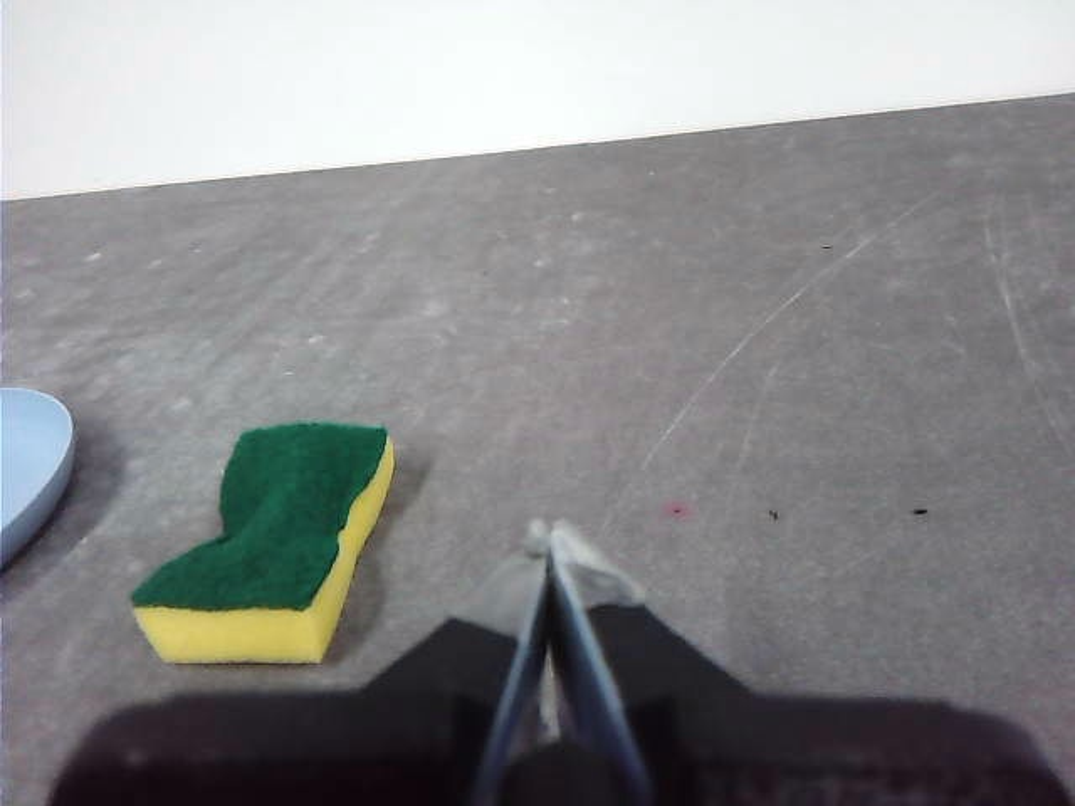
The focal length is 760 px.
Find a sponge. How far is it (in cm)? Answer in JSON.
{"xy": [256, 595], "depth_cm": 25.6}
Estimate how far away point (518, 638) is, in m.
0.09
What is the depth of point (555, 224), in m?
0.59
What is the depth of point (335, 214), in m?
0.68
